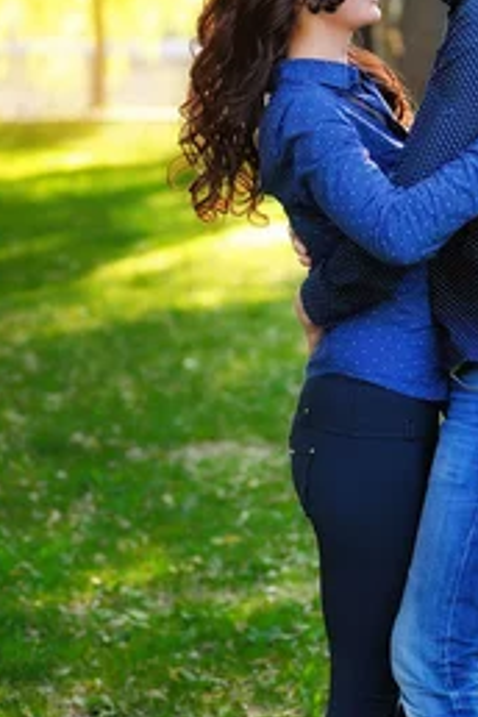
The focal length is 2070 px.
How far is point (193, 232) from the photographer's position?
1703 cm

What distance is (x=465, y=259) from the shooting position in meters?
3.78

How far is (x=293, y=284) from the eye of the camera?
548 inches

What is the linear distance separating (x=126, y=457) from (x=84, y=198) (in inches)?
407

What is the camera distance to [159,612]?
6.94m

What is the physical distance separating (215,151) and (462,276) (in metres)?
0.57

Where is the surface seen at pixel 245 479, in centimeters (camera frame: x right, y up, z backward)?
(3, -51, -879)

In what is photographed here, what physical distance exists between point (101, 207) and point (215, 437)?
9285mm

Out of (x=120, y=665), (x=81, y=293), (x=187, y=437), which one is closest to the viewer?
(x=120, y=665)

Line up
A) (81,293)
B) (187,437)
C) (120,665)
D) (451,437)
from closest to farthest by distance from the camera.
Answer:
(451,437), (120,665), (187,437), (81,293)

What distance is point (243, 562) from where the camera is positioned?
24.7 ft

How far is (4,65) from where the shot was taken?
22700mm

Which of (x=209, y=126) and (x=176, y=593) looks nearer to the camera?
(x=209, y=126)

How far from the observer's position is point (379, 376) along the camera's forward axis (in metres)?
3.81

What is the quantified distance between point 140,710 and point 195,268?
29.9 feet

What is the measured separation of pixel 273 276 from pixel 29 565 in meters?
7.23

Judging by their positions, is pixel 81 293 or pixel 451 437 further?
pixel 81 293

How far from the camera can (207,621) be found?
22.4 ft

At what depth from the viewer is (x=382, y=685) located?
399 cm

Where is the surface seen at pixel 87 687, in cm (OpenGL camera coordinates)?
(-44, -97, -621)

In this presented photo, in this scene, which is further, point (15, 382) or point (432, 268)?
point (15, 382)

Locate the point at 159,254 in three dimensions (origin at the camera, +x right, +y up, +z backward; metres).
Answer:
(-0.60, 0.79, -15.70)

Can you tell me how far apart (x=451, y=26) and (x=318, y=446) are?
82 centimetres
